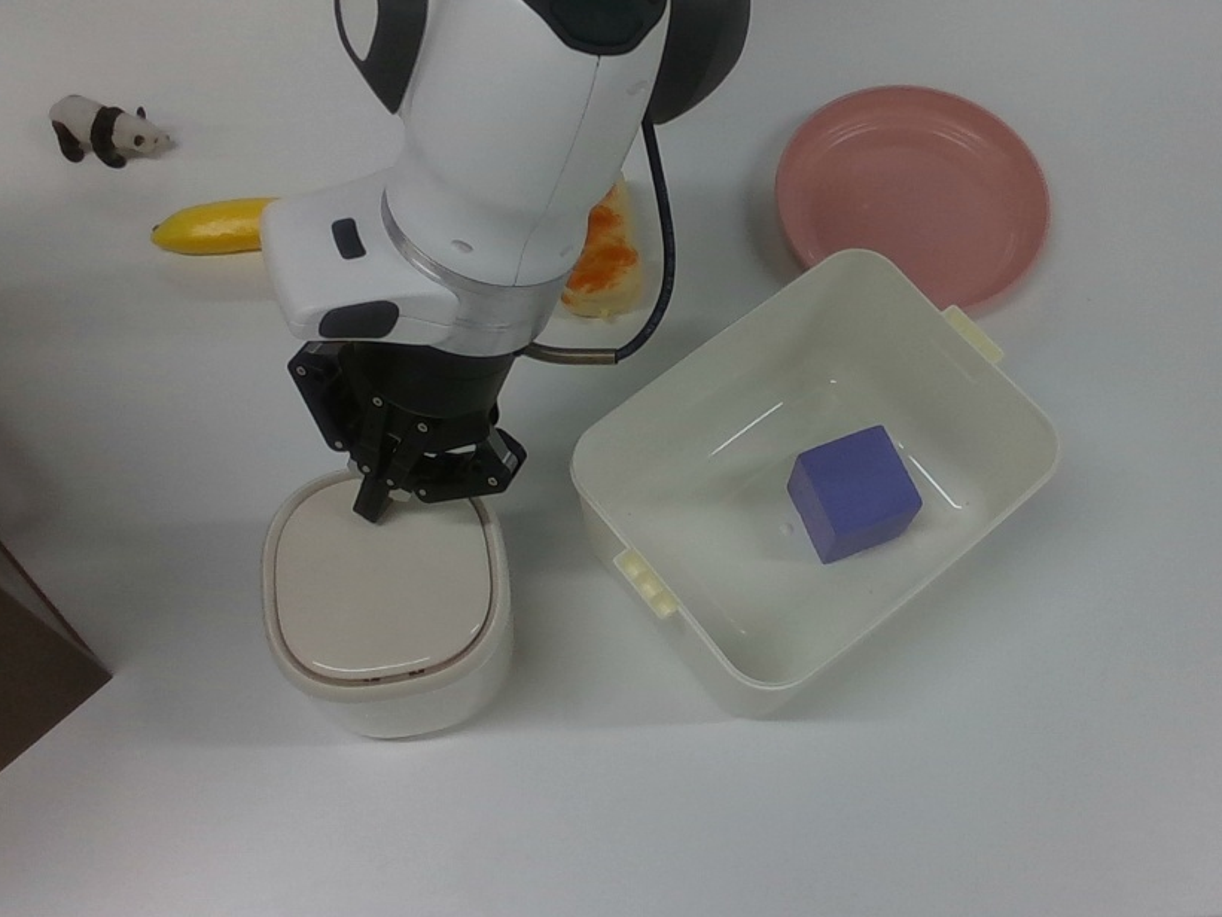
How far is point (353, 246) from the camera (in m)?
0.546
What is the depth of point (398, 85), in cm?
53.0
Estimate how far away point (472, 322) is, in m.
0.556
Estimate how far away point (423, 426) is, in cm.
64.4
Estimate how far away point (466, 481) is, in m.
0.670
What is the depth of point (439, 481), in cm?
67.9
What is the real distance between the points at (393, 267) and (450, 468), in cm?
18.1
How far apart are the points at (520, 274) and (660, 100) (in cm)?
12.3
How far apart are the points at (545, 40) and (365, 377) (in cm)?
21.3
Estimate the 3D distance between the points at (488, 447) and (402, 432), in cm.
4.5
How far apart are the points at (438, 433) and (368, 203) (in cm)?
13.9
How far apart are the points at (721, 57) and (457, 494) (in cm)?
25.5
